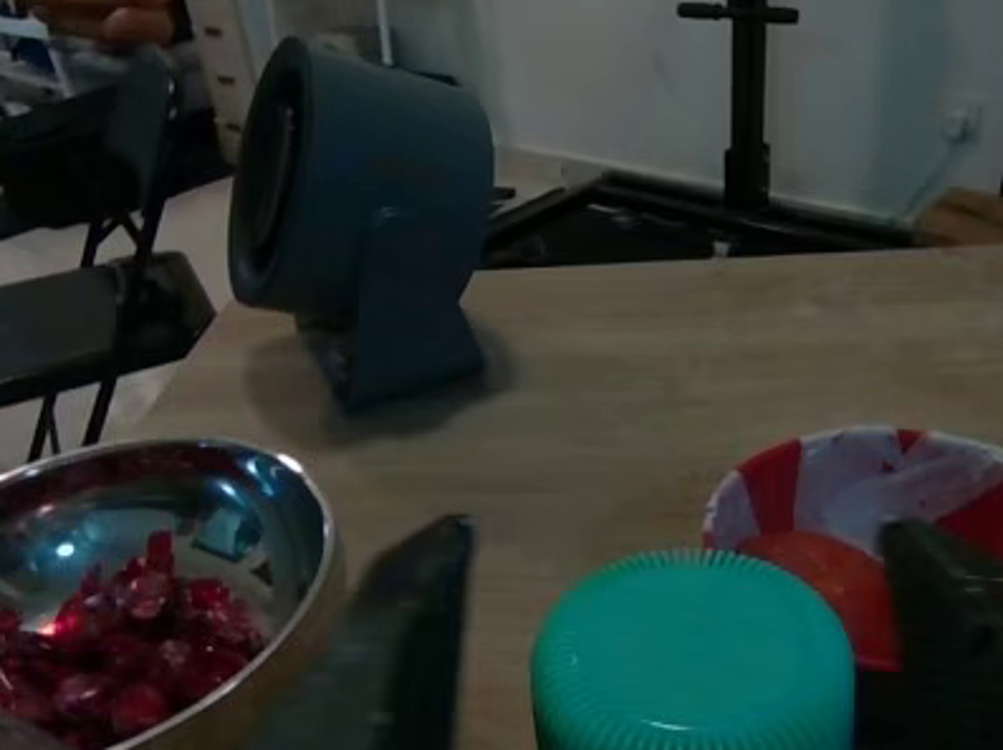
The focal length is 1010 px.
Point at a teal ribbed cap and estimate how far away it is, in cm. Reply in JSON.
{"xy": [693, 670], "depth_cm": 9.0}
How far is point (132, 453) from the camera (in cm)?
38.6
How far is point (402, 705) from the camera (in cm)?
7.9
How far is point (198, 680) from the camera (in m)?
0.339
